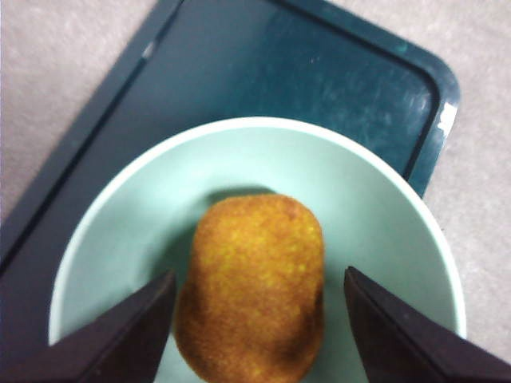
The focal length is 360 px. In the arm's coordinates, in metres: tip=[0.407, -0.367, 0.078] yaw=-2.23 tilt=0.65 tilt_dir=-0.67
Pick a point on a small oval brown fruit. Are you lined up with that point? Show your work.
Small oval brown fruit: at (251, 287)
Going straight down, the gripper lands at: (264, 279)
Offset right in the image ~ -0.005 m
Offset up in the image ~ -0.004 m
Image right, in the arm's axes = (cos(yaw), sin(yaw)) = (cos(-2.23), sin(-2.23)) = (-0.612, -0.790)
Image up, in the arm's axes = (-sin(yaw), cos(yaw)) = (0.790, -0.612)
Move = offset right * image right + offset up * image up = -0.005 * (-0.612, -0.790) + (-0.004) * (0.790, -0.612) = (0.000, 0.006) m
New position = tip + move = (0.407, -0.367) + (0.000, 0.006) = (0.407, -0.361) m
Distance to move = sqrt(0.000**2 + 0.006**2) = 0.006 m
Lined up (within 0.02 m)? 0.006 < 0.02, so yes
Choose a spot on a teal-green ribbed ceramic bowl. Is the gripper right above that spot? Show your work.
Teal-green ribbed ceramic bowl: at (382, 208)
Going straight down, the gripper lands at: (264, 279)
Offset right in the image ~ 0.041 m
Offset up in the image ~ 0.024 m
Image right, in the arm's axes = (cos(yaw), sin(yaw)) = (cos(-2.23), sin(-2.23)) = (-0.612, -0.790)
Image up, in the arm's axes = (-sin(yaw), cos(yaw)) = (0.790, -0.612)
Move = offset right * image right + offset up * image up = 0.041 * (-0.612, -0.790) + 0.024 * (0.790, -0.612) = (-0.006, -0.047) m
New position = tip + move = (0.407, -0.367) + (-0.006, -0.047) = (0.401, -0.414) m
Distance to move = sqrt((-0.006)**2 + (-0.047)**2) = 0.047 m
Lined up (within 0.02 m)? 0.047 >= 0.02, so no
